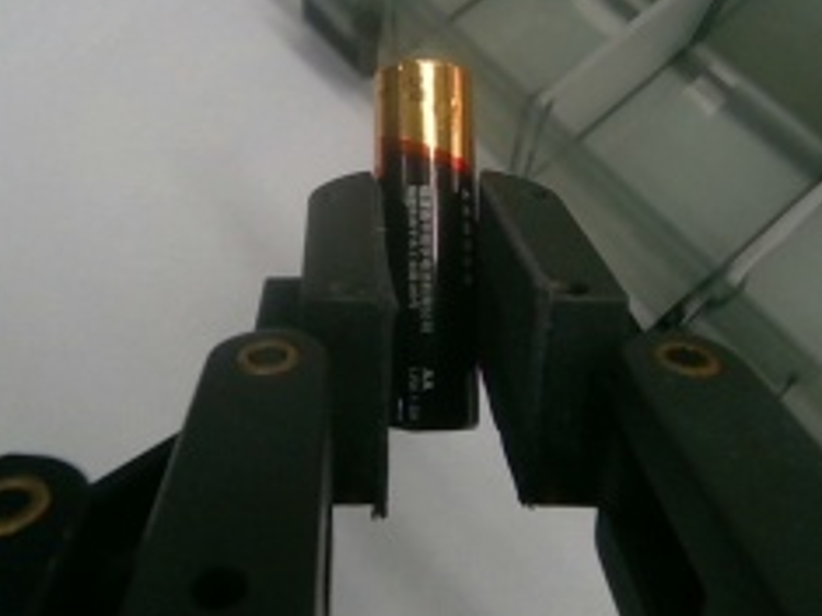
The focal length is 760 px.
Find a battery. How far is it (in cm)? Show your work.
Location: (424, 236)
Edge pixels: (418, 60), (443, 427)
Size in the image = sqrt((443 - 418)^2 + (427 - 60)^2) = 368 px
Physical size ≈ 5.0 cm
Depth = focal length * physical size / size in the image = 760 * 5.0 / 368 = 10.3 cm
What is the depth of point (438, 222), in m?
0.10
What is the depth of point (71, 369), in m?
0.18
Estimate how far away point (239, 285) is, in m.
0.19
